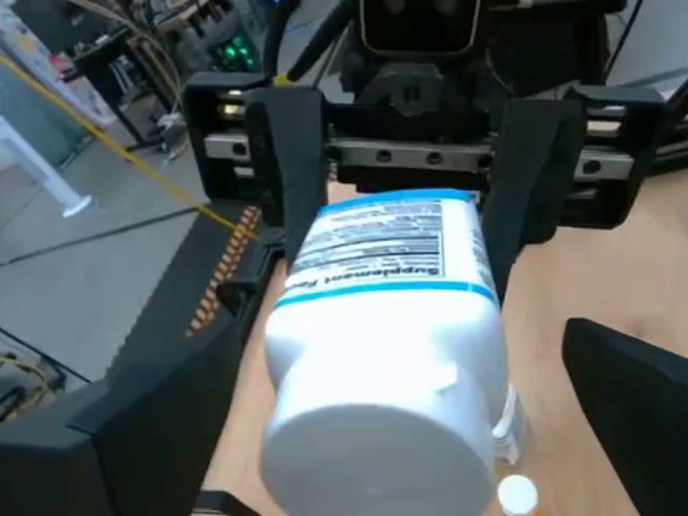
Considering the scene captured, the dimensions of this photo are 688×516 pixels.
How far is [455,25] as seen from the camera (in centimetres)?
17.3

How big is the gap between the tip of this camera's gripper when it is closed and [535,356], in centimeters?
38.5

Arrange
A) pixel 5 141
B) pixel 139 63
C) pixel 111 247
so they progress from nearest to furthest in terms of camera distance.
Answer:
pixel 111 247 < pixel 5 141 < pixel 139 63

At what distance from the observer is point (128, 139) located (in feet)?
16.039

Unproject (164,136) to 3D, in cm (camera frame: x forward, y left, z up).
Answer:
(448.3, 171.5, 115.5)

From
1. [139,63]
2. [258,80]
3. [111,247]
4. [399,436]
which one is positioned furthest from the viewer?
[139,63]

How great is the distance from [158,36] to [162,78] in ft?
1.204

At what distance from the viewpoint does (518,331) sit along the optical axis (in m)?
0.473

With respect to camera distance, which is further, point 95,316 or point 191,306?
point 95,316

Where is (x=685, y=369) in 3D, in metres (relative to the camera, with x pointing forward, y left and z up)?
(0.074, -0.056, -0.018)

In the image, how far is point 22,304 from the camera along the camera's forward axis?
3.272m

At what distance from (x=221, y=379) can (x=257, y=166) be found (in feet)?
0.343

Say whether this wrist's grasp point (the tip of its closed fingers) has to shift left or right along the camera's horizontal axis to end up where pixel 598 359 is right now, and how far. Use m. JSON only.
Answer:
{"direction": "right", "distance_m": 0.037}

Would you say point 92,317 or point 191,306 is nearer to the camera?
point 191,306

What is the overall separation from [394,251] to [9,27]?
228.09 inches

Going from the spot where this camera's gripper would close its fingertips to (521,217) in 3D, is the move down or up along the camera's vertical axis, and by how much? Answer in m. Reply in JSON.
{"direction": "up", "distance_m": 0.032}

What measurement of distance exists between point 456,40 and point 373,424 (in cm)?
15.7

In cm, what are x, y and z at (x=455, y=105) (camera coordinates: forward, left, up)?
(17.6, -4.2, 5.8)

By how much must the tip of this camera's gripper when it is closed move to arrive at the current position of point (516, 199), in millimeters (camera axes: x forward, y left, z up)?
(30, -39, 38)

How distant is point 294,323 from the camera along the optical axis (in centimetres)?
8.7

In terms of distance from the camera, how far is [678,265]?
446 millimetres

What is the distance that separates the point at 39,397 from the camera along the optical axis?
2326 millimetres

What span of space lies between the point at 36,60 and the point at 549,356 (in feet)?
18.576

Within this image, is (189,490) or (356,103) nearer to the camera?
(189,490)

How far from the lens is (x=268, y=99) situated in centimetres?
16.6

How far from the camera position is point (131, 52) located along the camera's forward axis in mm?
4283

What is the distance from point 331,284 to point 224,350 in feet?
0.089
